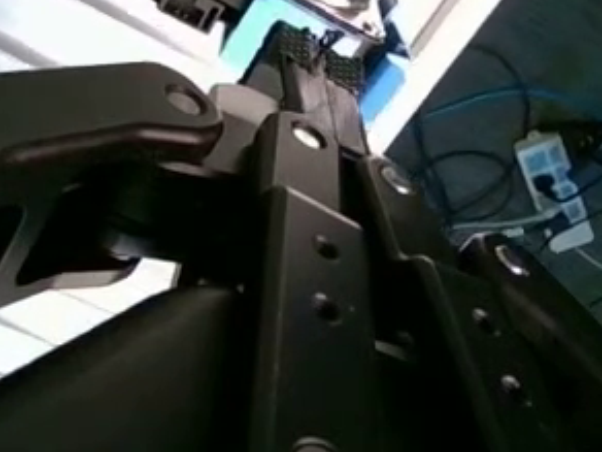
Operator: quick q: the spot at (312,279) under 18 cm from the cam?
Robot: yes
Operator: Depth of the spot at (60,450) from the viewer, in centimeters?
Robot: The spot at (60,450) sits about 7 cm away.
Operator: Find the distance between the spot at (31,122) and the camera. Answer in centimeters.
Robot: 9 cm from the camera.
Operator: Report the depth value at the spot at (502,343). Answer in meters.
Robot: It's roughly 0.09 m from the lens.
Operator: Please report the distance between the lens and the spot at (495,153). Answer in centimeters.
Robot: Maybe 135 cm.
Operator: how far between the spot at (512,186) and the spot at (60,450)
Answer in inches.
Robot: Roughly 54 in in a straight line.
